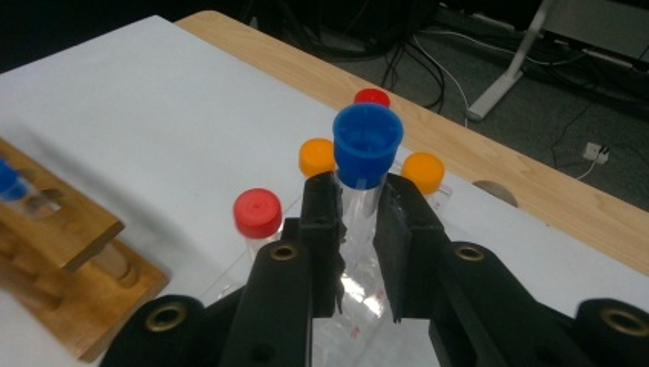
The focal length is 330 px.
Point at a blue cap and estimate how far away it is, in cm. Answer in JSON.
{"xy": [368, 129], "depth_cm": 7.1}
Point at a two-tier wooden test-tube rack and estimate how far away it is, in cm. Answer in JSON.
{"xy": [80, 279], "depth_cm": 23.5}
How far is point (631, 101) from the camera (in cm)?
142.2
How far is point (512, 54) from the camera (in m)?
1.652
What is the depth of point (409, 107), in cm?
41.9
